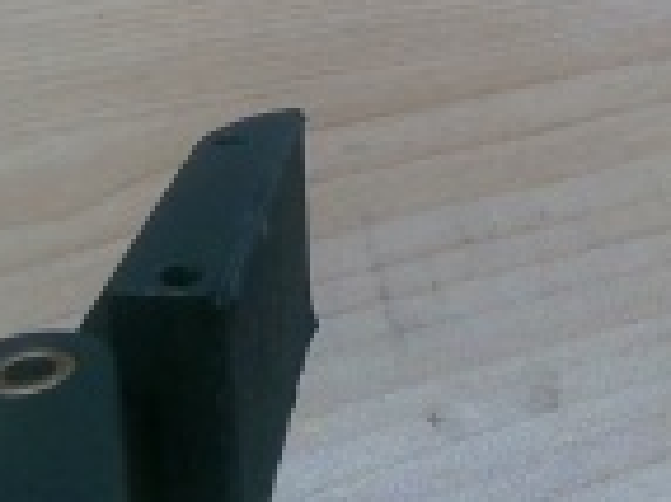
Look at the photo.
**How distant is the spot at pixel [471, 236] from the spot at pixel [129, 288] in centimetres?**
11.6

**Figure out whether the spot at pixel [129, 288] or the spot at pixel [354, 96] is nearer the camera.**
spot at pixel [129, 288]

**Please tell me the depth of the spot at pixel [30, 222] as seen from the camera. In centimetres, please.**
18.8

